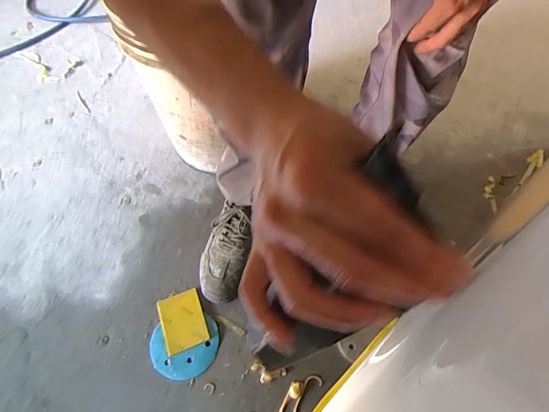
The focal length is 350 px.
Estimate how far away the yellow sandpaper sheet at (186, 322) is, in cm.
63.3
